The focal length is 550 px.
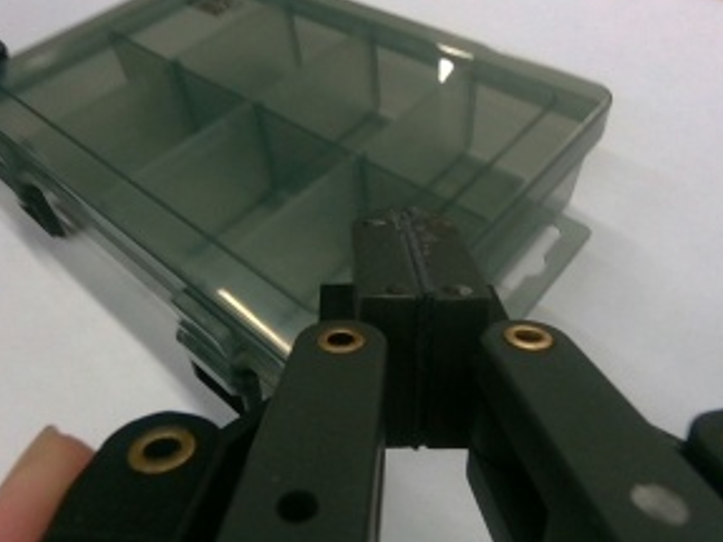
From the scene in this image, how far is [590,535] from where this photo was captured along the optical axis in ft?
0.157

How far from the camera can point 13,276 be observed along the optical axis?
0.664ft

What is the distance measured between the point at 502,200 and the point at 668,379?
0.240ft

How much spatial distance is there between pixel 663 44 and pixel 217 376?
265mm

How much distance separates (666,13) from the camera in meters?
0.285

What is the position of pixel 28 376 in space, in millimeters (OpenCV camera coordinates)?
(-106, 34, 175)

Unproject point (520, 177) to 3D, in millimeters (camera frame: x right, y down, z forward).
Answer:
(44, -26, 151)

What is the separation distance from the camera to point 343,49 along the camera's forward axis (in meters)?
0.210

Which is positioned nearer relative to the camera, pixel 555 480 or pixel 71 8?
pixel 555 480

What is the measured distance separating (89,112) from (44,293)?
0.067 m

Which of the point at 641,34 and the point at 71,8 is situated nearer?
the point at 641,34

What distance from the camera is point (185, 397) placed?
0.166 metres

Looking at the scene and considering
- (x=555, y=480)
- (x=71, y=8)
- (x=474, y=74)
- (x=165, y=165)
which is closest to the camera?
(x=555, y=480)

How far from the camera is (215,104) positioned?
0.678 feet

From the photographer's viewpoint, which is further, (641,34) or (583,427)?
(641,34)

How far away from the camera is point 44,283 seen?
199mm

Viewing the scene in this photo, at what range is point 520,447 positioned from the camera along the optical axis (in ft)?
0.206

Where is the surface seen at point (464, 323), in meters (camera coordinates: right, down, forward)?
(0.015, 0.008, 0.078)

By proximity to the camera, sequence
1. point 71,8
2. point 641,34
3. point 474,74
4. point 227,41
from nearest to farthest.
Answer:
point 474,74, point 227,41, point 641,34, point 71,8

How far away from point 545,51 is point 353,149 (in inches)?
6.19

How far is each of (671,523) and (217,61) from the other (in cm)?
22.7

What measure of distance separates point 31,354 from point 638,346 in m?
0.194

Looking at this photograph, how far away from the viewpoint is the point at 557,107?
17.7 cm
